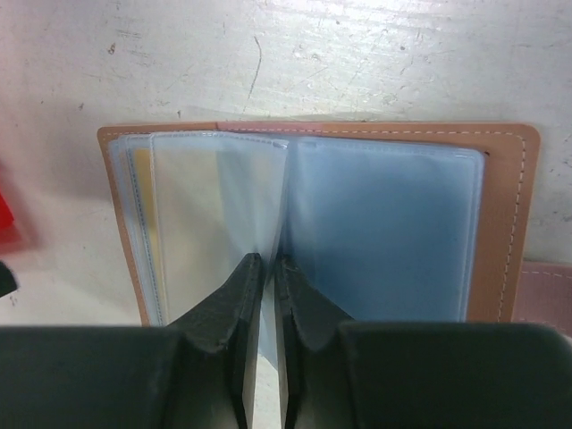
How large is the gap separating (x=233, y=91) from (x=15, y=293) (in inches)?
9.14

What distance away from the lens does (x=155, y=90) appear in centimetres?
15.0

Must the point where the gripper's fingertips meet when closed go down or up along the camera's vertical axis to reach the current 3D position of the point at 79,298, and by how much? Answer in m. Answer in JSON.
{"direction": "down", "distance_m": 0.032}

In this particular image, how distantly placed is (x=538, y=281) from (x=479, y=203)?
3.0 centimetres

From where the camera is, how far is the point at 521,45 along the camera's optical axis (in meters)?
0.099

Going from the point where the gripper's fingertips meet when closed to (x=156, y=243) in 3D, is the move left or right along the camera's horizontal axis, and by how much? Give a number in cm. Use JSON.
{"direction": "left", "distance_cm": 5.2}

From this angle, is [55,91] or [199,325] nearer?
[199,325]

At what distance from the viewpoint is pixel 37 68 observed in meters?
0.172

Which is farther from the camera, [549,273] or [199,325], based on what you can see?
[549,273]

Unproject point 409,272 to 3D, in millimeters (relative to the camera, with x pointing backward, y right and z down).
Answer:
(-125, 39, 18)

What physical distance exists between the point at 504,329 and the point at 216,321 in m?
0.059

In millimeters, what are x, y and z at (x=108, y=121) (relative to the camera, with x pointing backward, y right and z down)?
(-166, -78, -40)

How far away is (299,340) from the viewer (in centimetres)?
6.8

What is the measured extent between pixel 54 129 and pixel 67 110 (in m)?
0.016

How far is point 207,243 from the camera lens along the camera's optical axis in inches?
6.24

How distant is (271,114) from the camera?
13.4cm

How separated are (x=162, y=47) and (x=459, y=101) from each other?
10.4cm

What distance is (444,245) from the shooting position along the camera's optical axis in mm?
117

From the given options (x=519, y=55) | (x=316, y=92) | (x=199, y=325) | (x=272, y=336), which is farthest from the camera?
(x=272, y=336)

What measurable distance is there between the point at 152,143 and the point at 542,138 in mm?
133

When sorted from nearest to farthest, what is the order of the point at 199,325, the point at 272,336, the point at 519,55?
the point at 199,325 → the point at 519,55 → the point at 272,336

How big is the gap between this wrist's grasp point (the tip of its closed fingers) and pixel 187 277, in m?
0.045

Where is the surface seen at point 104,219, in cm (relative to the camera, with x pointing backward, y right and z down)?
(-19.2, -9.1, 0.2)

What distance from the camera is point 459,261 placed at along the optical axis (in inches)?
4.61

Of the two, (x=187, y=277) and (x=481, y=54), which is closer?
(x=481, y=54)

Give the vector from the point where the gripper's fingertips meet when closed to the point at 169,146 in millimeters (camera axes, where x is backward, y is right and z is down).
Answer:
(-3, -39, -45)

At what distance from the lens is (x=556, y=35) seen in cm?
9.5
